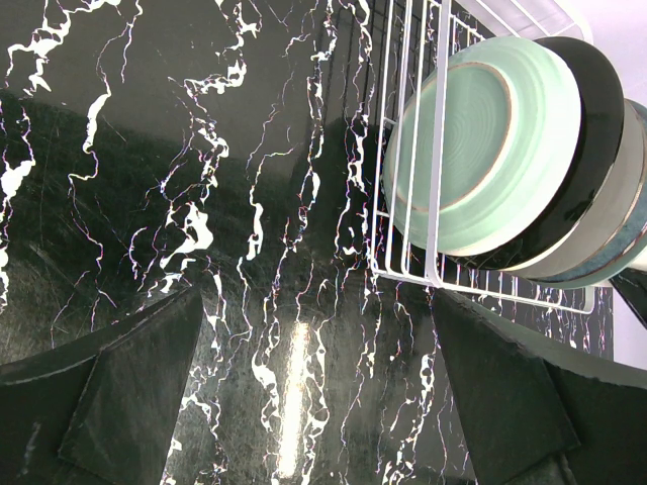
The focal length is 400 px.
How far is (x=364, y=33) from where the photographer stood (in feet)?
1.49

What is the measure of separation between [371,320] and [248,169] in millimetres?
206

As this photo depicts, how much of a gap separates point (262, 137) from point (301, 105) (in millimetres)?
61

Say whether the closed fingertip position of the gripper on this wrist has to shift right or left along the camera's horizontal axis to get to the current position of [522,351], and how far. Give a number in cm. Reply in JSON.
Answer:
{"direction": "right", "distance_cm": 4.6}

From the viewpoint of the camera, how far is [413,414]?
0.46 m

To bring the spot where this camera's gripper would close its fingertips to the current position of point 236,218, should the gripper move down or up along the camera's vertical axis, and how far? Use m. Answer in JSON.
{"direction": "up", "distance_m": 0.044}

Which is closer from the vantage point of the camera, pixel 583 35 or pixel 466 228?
pixel 466 228

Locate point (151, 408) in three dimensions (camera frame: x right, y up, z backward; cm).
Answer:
(-4.6, -4.3, -10.4)

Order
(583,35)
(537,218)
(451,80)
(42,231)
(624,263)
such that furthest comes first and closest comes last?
(583,35) > (624,263) > (451,80) > (537,218) > (42,231)

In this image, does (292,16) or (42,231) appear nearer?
(42,231)

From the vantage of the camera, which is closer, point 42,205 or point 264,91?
point 42,205

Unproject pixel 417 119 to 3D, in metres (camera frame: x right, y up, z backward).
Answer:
(0.087, 0.119, -0.370)

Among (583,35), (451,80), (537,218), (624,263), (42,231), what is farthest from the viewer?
(583,35)

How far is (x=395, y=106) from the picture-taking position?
47.4 centimetres

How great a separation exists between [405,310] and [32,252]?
1.178ft

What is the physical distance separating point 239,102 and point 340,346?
255 millimetres

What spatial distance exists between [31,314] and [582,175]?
15.92 inches

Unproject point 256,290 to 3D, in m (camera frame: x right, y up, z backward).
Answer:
(-0.062, -0.040, -0.354)

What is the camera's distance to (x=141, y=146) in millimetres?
307

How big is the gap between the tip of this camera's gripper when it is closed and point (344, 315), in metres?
0.27

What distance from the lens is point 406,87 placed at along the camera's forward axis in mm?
487

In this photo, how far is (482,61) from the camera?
1.100 ft

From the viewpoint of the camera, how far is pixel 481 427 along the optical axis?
107 mm

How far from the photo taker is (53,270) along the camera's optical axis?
0.27 metres

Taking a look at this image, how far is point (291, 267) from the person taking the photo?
377 millimetres

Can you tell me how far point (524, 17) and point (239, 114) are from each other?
0.47 m

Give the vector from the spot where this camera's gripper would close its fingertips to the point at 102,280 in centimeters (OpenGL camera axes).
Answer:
(-16.0, -0.6, -13.5)
